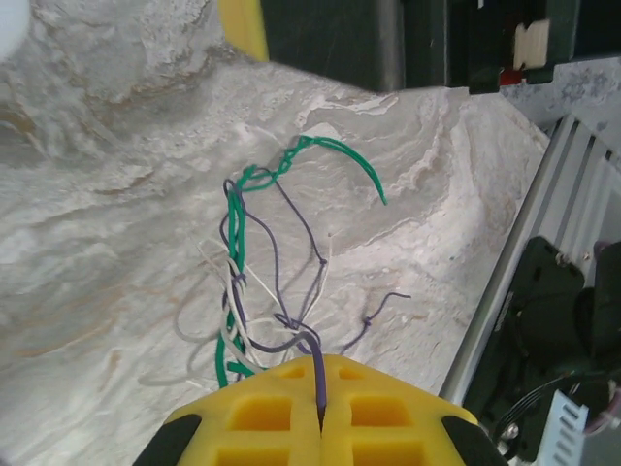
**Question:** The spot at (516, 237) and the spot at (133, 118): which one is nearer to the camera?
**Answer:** Comparing the spot at (516, 237) with the spot at (133, 118), the nearer to the camera is the spot at (133, 118).

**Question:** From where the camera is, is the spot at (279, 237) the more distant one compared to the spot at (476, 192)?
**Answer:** no

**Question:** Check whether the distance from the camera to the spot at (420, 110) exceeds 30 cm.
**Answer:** yes

